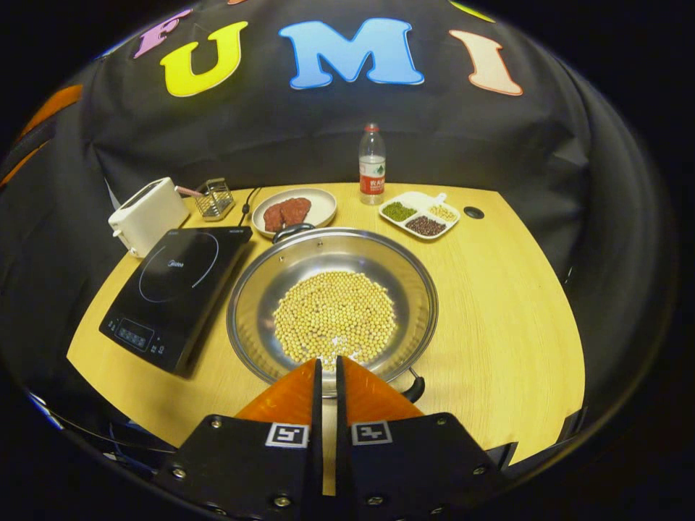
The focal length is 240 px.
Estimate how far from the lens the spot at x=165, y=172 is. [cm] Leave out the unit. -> 55.8
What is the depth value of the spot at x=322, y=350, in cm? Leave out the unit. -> 27.2
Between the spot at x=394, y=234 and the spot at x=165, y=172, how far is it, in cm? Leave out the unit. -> 76.9
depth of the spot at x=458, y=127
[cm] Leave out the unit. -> 47.1
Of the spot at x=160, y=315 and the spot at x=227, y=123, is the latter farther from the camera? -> Yes
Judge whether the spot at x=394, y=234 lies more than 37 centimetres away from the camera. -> Yes
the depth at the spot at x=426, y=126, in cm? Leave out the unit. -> 49.1
